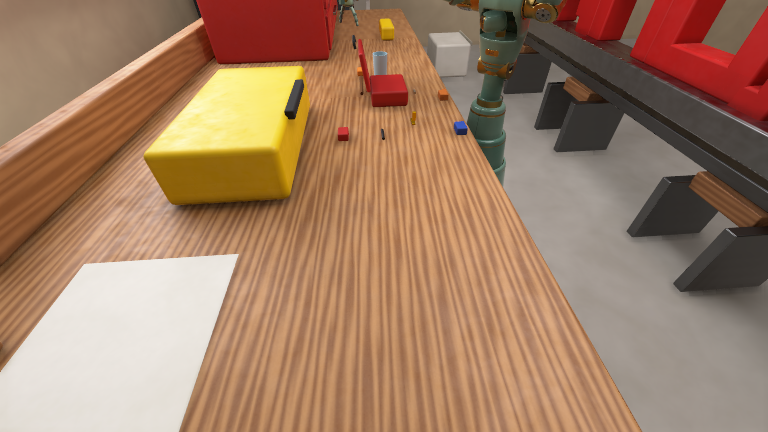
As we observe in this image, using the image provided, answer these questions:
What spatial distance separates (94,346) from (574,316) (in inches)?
37.84

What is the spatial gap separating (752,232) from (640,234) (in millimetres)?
549

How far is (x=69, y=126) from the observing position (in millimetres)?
1002

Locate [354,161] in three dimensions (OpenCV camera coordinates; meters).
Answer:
(-0.101, -0.187, 1.124)

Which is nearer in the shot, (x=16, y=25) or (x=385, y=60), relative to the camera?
(x=385, y=60)

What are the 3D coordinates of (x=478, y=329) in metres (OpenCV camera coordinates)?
(0.190, 0.228, 0.657)

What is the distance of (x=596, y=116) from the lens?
2553 mm

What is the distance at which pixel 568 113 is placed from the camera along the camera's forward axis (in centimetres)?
255.5

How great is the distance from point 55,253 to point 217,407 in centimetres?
65.2

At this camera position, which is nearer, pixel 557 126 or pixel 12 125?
pixel 12 125

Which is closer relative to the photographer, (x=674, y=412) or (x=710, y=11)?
(x=674, y=412)

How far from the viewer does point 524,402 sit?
557 millimetres

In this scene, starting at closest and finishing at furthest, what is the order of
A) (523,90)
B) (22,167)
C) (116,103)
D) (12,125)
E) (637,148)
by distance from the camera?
1. (22,167)
2. (116,103)
3. (12,125)
4. (637,148)
5. (523,90)

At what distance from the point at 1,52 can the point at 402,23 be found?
2391mm

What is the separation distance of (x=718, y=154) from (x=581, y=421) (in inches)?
75.06

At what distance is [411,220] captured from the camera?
899 mm

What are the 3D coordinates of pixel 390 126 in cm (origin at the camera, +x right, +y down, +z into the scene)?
(2.6, -35.9, 131.0)

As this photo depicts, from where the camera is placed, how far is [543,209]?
2222 mm

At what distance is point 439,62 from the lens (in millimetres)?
3962

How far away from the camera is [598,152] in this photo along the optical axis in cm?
274.7

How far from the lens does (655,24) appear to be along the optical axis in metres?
1.95

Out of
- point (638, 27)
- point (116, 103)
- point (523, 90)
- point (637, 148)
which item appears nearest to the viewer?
point (116, 103)

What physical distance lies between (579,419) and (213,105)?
1.22m
